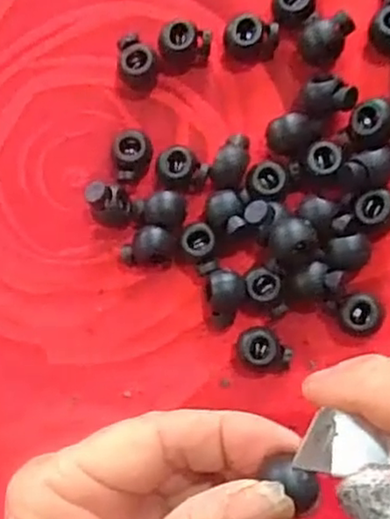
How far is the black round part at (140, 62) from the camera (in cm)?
25.1
